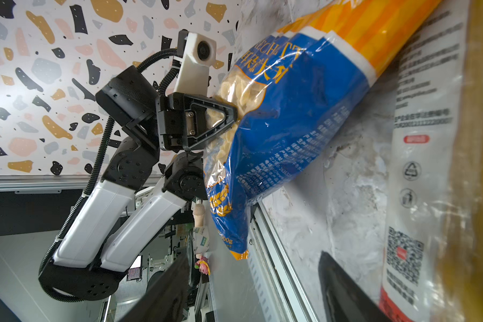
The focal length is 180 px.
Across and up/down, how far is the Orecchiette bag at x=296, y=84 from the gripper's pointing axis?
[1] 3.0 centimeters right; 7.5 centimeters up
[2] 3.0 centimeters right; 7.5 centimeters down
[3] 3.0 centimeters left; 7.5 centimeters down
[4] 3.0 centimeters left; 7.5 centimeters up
[1]
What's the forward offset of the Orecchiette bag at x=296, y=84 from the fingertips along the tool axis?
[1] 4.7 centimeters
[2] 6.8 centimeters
[2]
